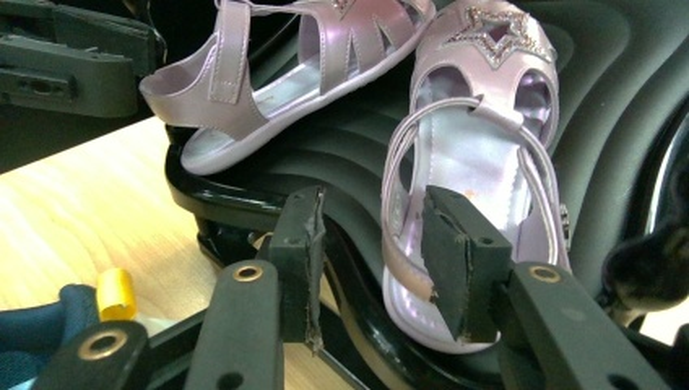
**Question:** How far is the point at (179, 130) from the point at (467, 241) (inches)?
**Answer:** 8.6

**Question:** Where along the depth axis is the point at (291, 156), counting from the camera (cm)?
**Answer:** 22.0

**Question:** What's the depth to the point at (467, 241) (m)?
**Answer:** 0.075

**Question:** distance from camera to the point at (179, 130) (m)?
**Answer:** 0.236

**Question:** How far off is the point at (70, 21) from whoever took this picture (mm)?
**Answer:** 157

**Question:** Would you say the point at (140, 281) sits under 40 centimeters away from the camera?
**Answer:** Yes.

